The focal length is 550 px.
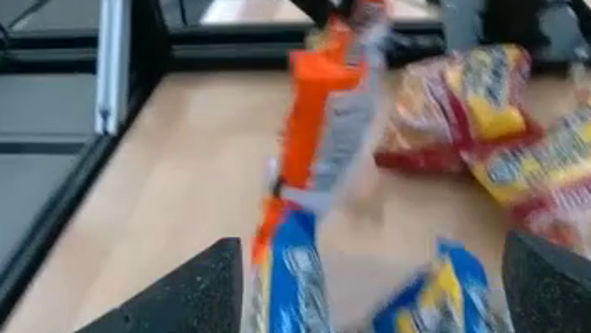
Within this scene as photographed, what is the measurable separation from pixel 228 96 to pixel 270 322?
1.185ft

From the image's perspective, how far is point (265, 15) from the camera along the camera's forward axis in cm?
64.2

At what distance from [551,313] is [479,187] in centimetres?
32.1

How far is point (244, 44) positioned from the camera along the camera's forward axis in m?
0.57

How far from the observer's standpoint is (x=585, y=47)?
487 millimetres

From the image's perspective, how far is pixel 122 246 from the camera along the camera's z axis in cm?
38.7

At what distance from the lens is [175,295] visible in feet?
0.26

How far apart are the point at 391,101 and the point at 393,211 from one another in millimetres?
141

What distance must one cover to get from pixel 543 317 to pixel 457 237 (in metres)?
0.28

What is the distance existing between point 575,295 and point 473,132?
1.058 ft

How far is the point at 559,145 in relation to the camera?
347mm

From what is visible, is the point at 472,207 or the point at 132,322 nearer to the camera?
the point at 132,322

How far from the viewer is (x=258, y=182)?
425mm

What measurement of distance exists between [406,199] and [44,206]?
273 mm

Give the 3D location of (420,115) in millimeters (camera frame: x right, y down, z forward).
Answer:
(94, -38, 411)

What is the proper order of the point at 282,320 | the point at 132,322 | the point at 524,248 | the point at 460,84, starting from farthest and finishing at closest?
the point at 460,84 > the point at 282,320 > the point at 524,248 > the point at 132,322

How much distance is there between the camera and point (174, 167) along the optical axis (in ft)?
1.49

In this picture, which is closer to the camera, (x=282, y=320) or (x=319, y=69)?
(x=282, y=320)

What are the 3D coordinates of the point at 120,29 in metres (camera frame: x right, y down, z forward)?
(-0.158, -0.124, 0.506)

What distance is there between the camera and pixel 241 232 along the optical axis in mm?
384

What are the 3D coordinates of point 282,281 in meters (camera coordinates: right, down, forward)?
(-0.005, 0.043, 0.206)

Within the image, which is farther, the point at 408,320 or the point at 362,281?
the point at 362,281

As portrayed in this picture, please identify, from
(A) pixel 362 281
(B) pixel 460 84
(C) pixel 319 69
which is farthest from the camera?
(B) pixel 460 84
